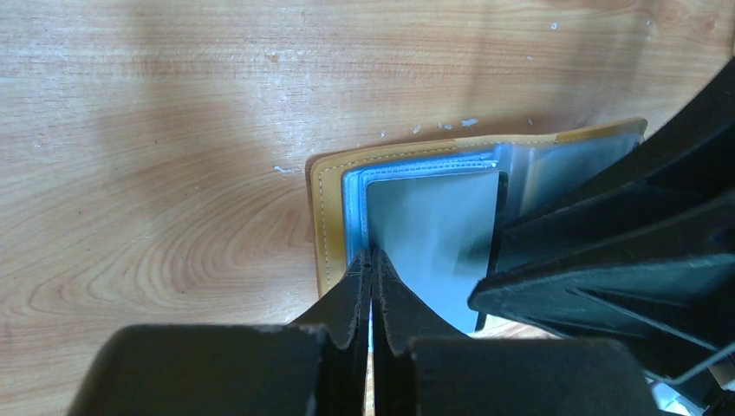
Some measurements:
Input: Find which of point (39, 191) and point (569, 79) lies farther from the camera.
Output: point (569, 79)
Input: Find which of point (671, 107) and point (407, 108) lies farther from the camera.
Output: point (671, 107)
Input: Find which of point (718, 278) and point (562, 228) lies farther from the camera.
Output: point (562, 228)
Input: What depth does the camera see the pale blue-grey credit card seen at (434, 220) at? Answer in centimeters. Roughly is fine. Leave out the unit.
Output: 15
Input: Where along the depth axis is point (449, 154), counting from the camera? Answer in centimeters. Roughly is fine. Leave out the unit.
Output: 15
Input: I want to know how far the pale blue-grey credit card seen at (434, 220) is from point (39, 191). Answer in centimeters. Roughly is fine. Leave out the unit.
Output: 12
